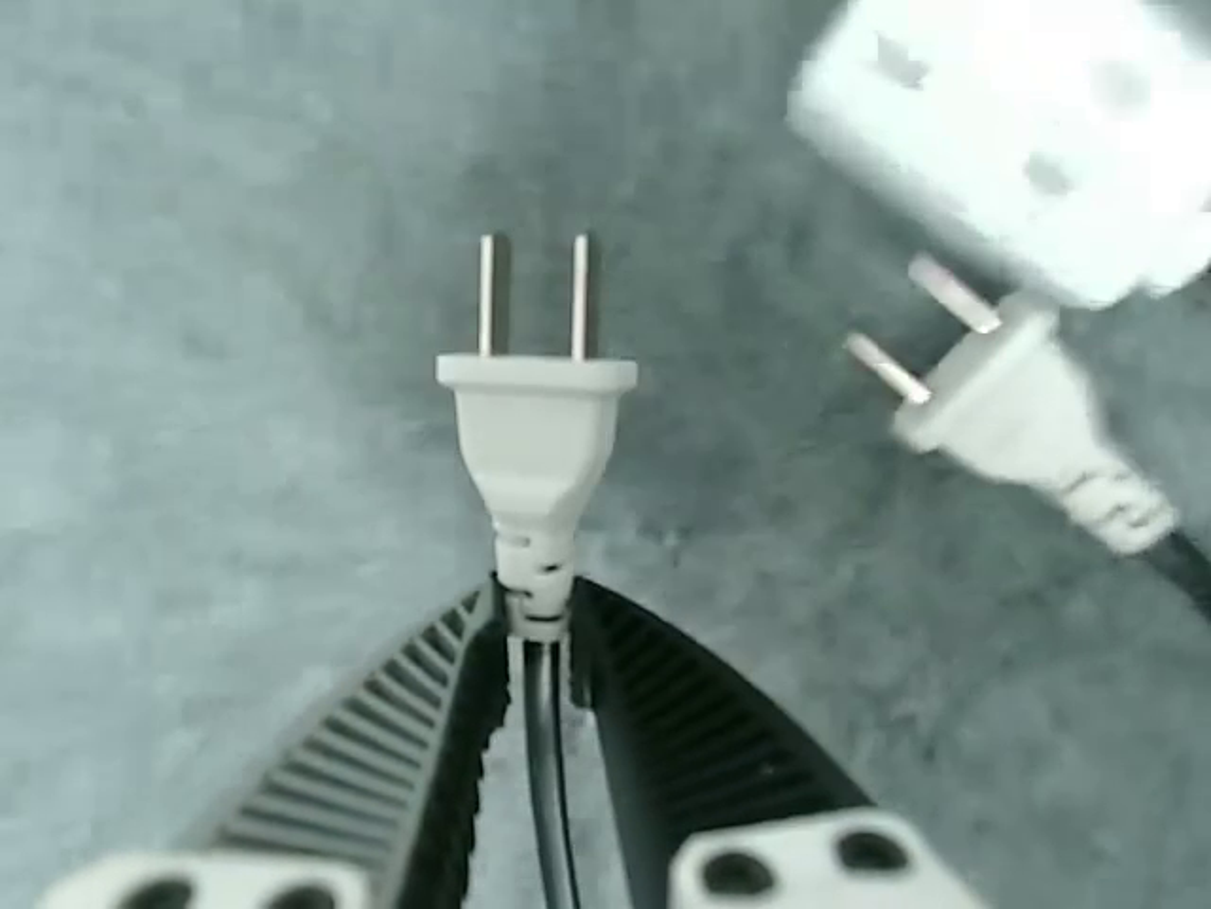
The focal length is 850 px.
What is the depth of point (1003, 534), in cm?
13.3
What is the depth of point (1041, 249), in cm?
10.9
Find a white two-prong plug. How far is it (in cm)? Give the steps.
Pixel: (1007, 402)
Edges: (989, 478), (1058, 343)
Size in the image = sqrt((1058 - 989)^2 + (478 - 343)^2) = 152 px
Physical size ≈ 2.0 cm
Distance from the camera = focal length * physical size / size in the image = 850 * 2.0 / 152 = 11.2 cm
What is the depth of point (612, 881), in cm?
15.7
